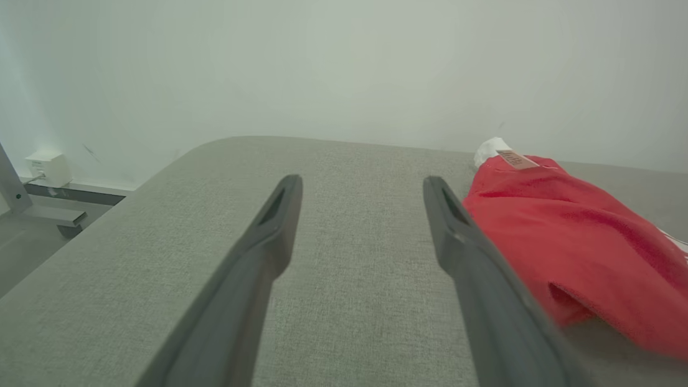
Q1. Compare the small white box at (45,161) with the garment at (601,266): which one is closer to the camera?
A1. garment

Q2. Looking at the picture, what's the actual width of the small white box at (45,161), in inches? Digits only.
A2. 3.8

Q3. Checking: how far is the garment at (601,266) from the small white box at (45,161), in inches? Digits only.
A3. 46.1

